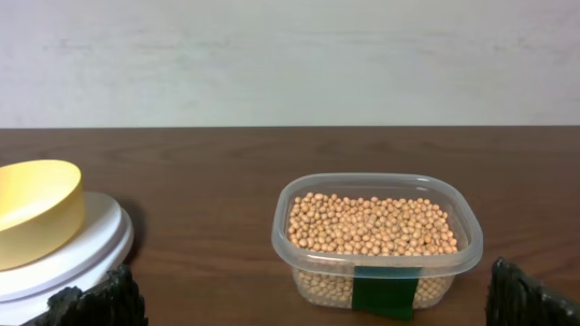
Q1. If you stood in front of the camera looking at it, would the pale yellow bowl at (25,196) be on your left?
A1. No.

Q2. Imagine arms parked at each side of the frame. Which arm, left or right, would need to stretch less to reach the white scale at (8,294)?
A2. Left.

